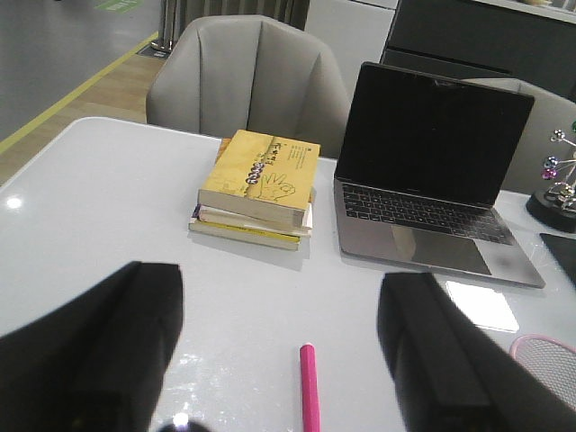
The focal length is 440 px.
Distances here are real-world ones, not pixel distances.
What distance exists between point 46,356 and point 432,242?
66.4 centimetres

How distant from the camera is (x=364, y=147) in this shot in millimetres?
772

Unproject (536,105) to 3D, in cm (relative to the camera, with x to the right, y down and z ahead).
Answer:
(58.7, -21.3, 105.3)

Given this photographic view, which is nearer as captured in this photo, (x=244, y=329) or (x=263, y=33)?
(x=244, y=329)

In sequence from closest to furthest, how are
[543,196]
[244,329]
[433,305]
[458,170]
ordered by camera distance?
1. [433,305]
2. [244,329]
3. [458,170]
4. [543,196]

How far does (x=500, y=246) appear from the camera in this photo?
0.710 meters

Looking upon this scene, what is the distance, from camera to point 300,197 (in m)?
0.601

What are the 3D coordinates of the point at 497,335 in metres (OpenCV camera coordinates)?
(0.258, 0.172, 0.551)

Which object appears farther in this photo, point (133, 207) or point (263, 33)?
point (263, 33)

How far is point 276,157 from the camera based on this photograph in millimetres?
692

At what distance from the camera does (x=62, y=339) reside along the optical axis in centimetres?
7.4

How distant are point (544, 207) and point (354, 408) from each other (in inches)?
23.49

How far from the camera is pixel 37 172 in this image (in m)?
0.651

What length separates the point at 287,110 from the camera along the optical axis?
1.105 m

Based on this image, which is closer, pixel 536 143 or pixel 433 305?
pixel 433 305

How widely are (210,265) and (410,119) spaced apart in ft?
1.395

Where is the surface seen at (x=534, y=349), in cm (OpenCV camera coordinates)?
(23.2, 14.5, 42.1)

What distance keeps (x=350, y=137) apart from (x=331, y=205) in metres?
0.127

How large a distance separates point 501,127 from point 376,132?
0.213 m

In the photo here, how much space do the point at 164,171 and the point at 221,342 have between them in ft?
1.138

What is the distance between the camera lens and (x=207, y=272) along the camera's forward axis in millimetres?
546

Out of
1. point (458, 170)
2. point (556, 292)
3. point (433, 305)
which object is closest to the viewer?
point (433, 305)

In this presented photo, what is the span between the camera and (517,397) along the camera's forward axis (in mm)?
66
